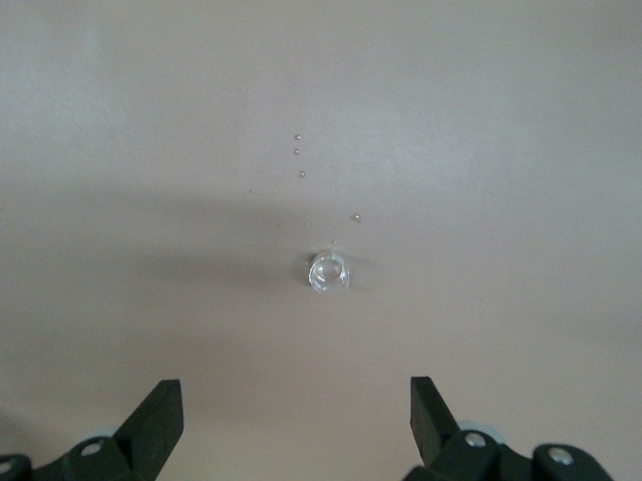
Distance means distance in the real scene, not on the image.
The direct distance between the point at (204, 333) and the point at (270, 180) works out to 0.244 m.
Looking through the camera, the point at (270, 180) is about 0.528 m away.
Along the camera's viewing axis, the point at (266, 246) is 0.545 m out.
The vector from the point at (487, 147) to the point at (141, 278) has a length of 0.512 m.
The point at (351, 73) lies at roughly 0.501 m from the camera.
Measured from the camera, the point at (141, 278) is 0.556 m away.
The estimated depth of the point at (138, 37) from the camera is 0.497 m.
